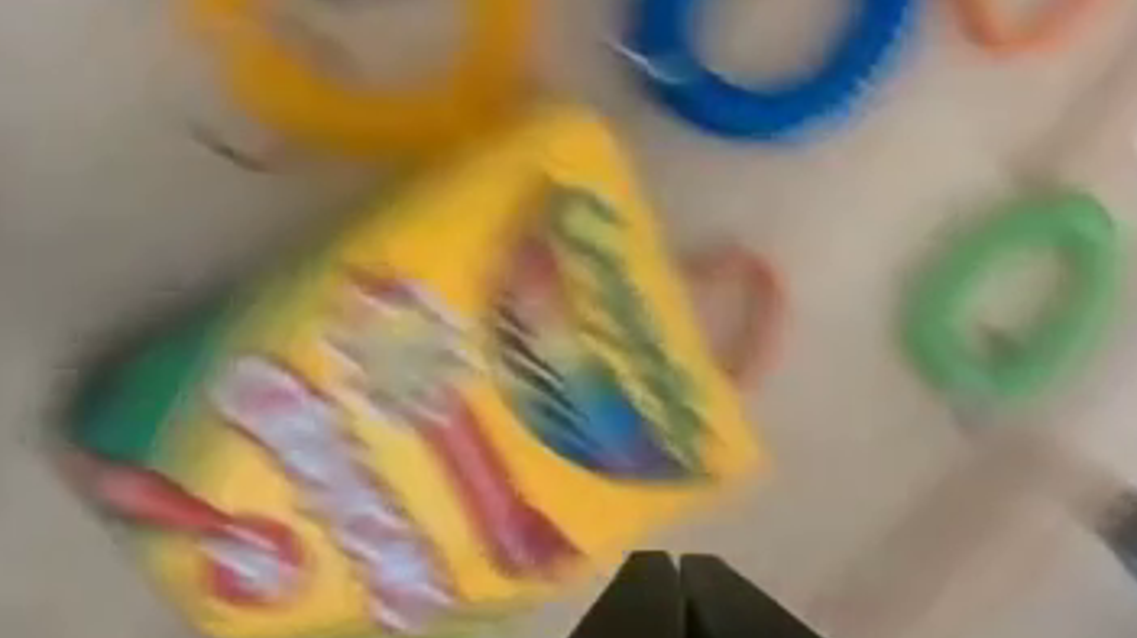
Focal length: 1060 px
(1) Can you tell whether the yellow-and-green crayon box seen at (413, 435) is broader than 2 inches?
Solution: Yep.
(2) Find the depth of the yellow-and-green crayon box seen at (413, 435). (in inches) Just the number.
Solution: 7
